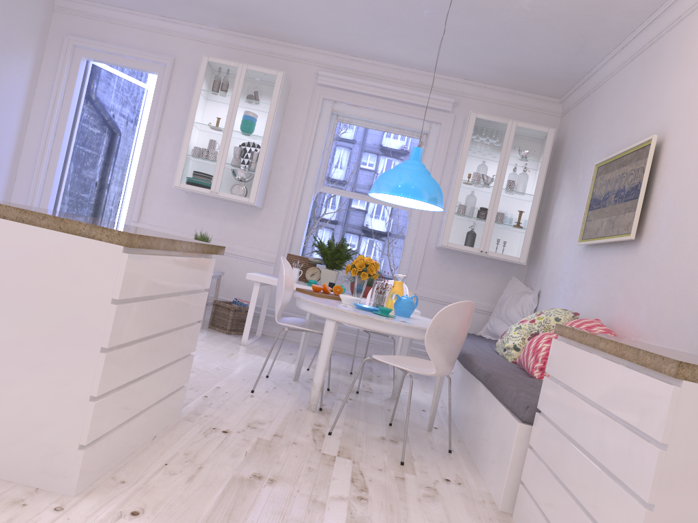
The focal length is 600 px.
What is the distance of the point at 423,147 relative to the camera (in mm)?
6238

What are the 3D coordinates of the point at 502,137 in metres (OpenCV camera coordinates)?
(1.44, -1.16, 5.68)

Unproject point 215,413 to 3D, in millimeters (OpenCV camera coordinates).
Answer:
(-679, 776, 3078)

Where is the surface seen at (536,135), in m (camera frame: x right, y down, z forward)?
(1.75, -1.18, 5.67)

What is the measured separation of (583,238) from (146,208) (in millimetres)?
4217

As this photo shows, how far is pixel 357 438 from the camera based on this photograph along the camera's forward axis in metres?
3.19

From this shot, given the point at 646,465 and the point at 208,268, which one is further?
the point at 208,268

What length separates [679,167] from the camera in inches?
129

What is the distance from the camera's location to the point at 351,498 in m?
2.36

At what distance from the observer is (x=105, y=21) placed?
246 inches

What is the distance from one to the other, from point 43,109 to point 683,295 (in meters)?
6.10

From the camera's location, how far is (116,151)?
23.1 feet

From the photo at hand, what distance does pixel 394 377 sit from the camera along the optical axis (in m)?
4.62

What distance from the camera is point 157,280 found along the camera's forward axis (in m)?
2.18

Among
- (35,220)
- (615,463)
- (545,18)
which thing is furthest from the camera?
(545,18)

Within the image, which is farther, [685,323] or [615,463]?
[685,323]

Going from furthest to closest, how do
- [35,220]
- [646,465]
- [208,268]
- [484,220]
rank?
1. [484,220]
2. [208,268]
3. [35,220]
4. [646,465]

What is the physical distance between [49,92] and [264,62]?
2.26 metres

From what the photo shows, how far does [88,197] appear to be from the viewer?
6843 millimetres

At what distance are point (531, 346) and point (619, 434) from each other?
6.00 feet

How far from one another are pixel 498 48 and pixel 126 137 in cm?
440

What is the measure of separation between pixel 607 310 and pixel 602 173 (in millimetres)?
1066

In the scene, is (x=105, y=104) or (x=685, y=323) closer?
(x=685, y=323)
